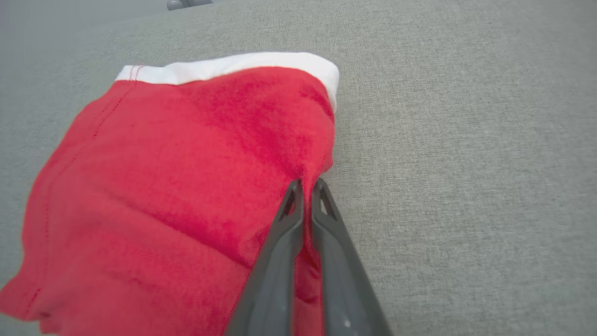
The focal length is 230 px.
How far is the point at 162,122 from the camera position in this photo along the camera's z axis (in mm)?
139

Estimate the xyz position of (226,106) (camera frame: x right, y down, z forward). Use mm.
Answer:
(-41, -35, 132)

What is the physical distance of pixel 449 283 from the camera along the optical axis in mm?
114

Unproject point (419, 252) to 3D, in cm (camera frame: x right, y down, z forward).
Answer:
(6.4, 4.5, 12.0)

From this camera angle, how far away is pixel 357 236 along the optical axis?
125 millimetres

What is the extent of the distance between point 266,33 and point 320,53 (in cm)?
5.8

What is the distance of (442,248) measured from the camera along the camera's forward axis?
120mm

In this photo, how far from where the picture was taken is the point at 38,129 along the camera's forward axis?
18.2 centimetres

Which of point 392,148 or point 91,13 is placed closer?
point 392,148

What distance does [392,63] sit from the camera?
0.17 meters

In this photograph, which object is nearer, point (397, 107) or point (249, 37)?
point (397, 107)

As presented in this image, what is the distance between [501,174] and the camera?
0.13 meters

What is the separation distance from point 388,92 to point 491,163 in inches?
3.07

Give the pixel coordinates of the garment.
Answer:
(177, 187)

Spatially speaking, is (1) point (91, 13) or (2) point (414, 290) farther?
(1) point (91, 13)

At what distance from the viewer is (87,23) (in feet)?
1.81

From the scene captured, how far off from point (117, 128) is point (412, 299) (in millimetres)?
192

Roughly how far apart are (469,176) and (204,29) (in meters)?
0.25
